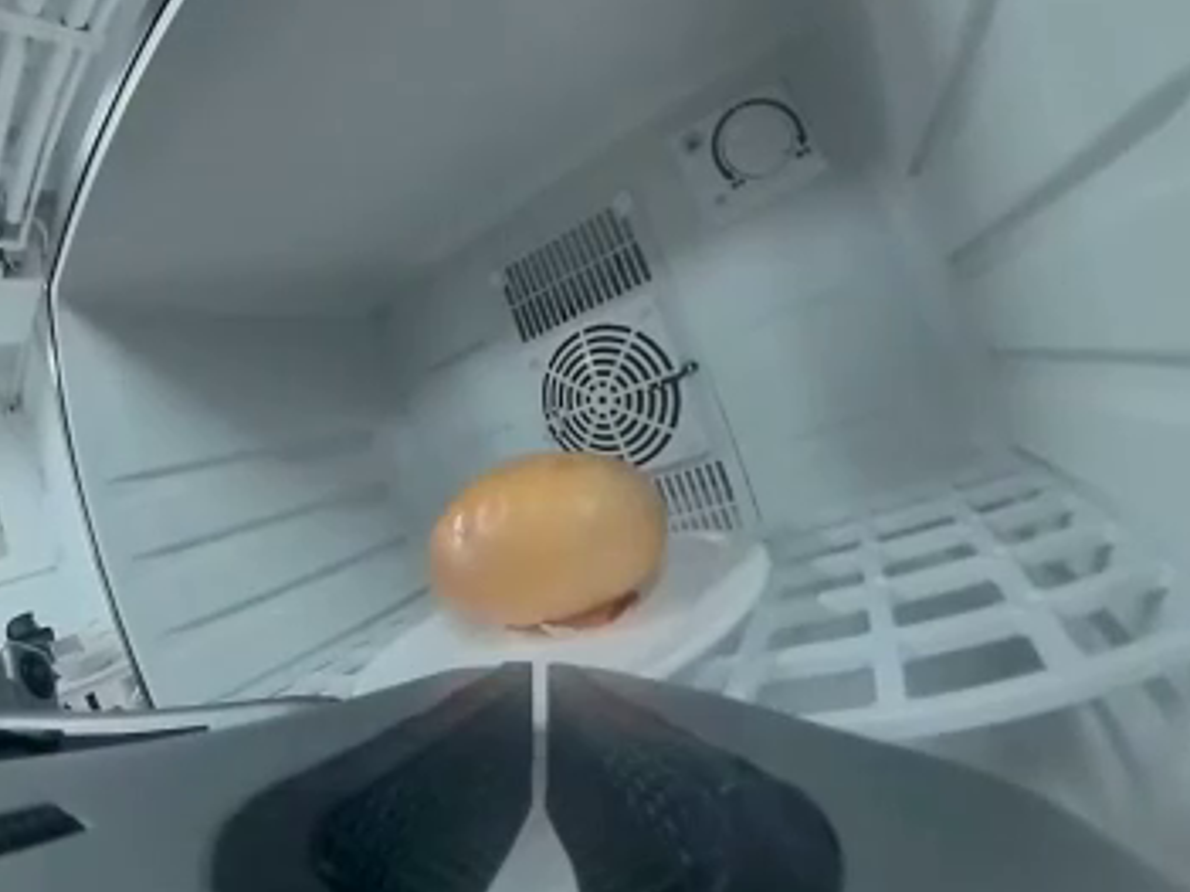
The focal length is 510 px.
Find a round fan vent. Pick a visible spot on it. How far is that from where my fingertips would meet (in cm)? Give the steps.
Where the fingertips would meet: pixel (515, 652), depth ≈ 10.7 cm
Round fan vent: pixel (608, 381), depth ≈ 28.2 cm
Forward = object depth − fingertip depth = 28.2 − 10.7 = 17.5 cm
Right of the fingertips ≈ 4.1 cm
Down from the fingertips ≈ -7.0 cm
Total distance = √(forward² + right² + down²) = √(17.5² + 4.1² + (-7.0)²) = 19.3 cm
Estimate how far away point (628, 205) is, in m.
0.266
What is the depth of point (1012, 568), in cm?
10.6
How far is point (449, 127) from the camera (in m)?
0.218
